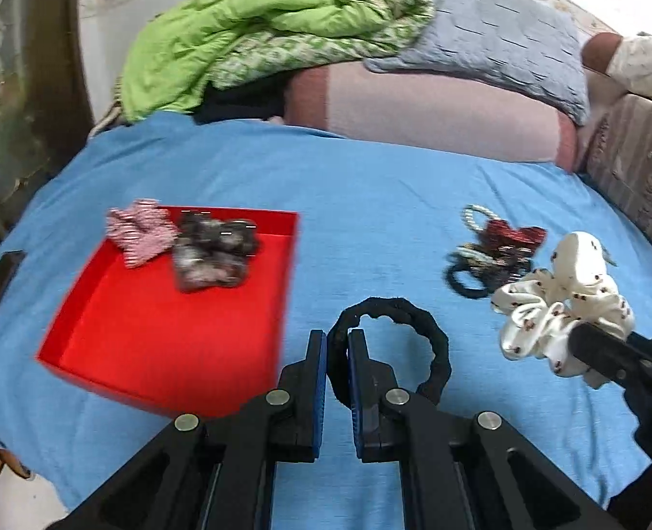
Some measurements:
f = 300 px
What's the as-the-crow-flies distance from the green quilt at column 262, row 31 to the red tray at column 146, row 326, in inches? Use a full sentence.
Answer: The red tray at column 146, row 326 lies at a distance from the green quilt at column 262, row 31 of about 27.8 inches.
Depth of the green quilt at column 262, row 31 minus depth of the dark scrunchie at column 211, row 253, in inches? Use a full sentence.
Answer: The green quilt at column 262, row 31 sits deeper in the scene than the dark scrunchie at column 211, row 253, by 10.9 inches.
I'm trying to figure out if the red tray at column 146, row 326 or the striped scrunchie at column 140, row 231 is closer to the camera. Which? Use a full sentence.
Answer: Of the red tray at column 146, row 326 and the striped scrunchie at column 140, row 231, the camera is closer to the red tray.
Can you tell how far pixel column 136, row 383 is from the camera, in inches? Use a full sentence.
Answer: From the lens, pixel column 136, row 383 is about 8.0 inches away.
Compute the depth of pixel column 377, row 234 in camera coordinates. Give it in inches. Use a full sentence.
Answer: The camera sees pixel column 377, row 234 at a depth of 14.5 inches.
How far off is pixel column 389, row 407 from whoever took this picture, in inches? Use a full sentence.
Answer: From where the picture was taken, pixel column 389, row 407 is about 2.9 inches away.
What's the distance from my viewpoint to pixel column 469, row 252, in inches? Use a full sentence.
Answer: The range from the camera to pixel column 469, row 252 is 12.9 inches.
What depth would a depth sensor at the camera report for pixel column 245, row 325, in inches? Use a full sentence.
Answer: From where the picture was taken, pixel column 245, row 325 is about 10.2 inches away.
